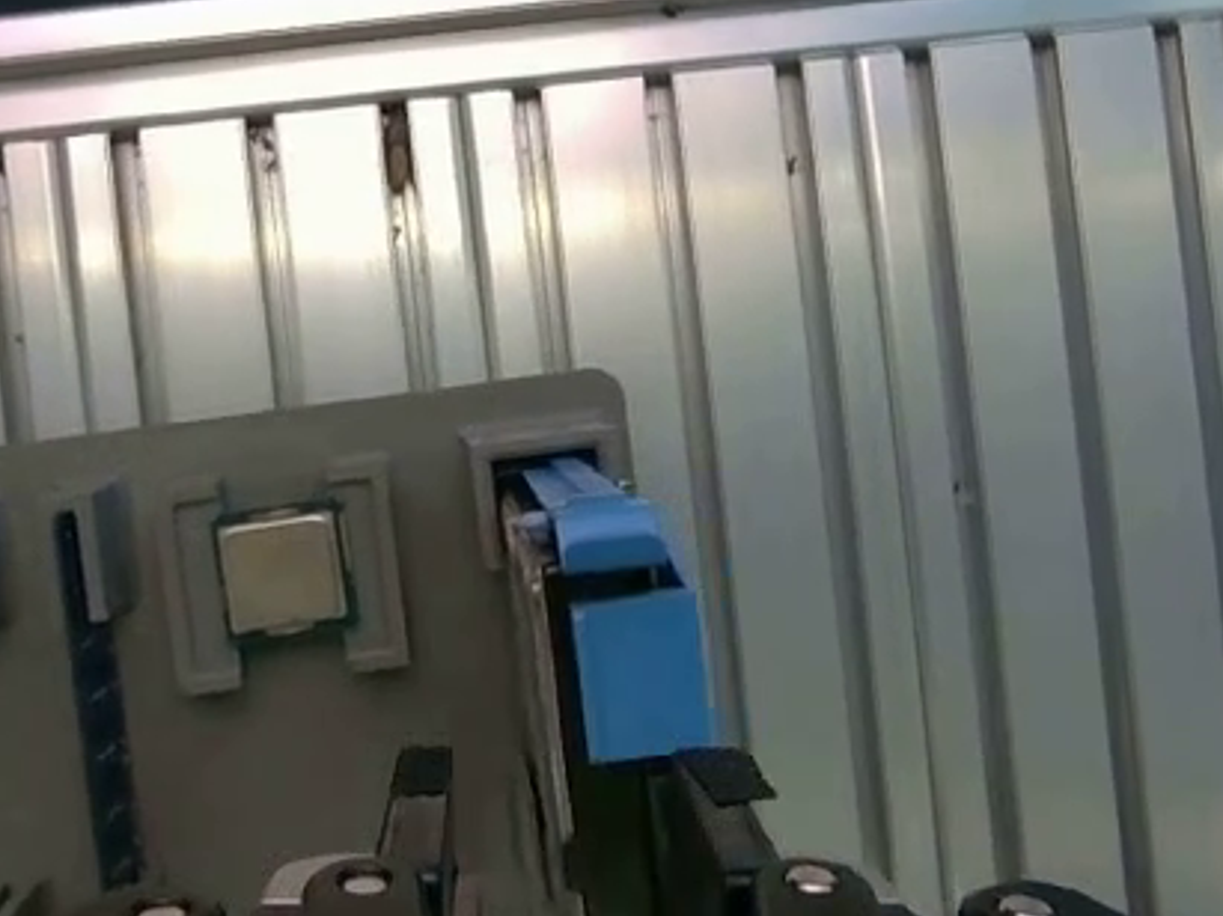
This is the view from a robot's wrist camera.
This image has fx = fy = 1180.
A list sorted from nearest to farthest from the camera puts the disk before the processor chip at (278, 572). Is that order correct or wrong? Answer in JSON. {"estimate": "correct"}
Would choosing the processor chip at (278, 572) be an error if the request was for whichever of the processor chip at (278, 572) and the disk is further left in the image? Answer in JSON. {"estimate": "no"}
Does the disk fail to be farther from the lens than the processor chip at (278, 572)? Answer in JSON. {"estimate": "yes"}
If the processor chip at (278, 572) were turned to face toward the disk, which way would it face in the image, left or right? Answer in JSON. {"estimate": "right"}
